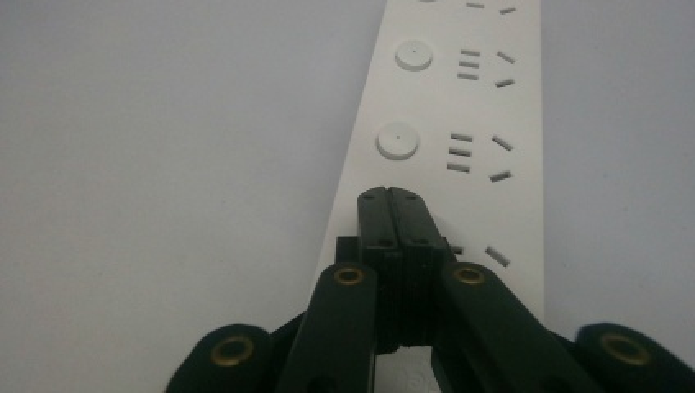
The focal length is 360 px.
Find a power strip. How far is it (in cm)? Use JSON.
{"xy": [448, 140], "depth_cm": 13.2}
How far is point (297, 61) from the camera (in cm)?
19.2
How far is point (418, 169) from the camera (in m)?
0.126
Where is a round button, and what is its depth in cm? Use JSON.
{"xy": [397, 140], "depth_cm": 13.0}
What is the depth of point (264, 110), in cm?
17.8
